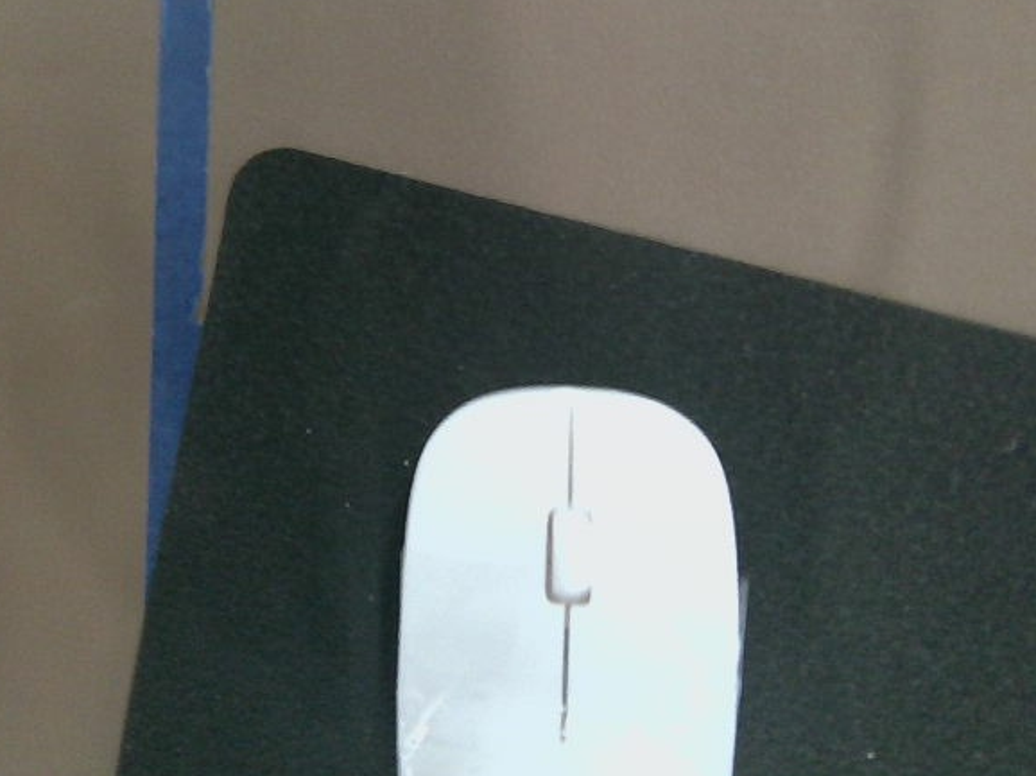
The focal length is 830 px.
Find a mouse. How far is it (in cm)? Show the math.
Position in the image: (570, 622)
Edges: (400, 589), (739, 589)
Size in pixels = 739 - 400 = 339 px
Actual size: about 6.1 cm
Distance from the camera = focal length * actual size / size in pixels = 830 * 6.1 / 339 = 14.9 cm
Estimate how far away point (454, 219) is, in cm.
15.4
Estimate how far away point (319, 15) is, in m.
0.151
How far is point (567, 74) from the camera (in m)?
0.149
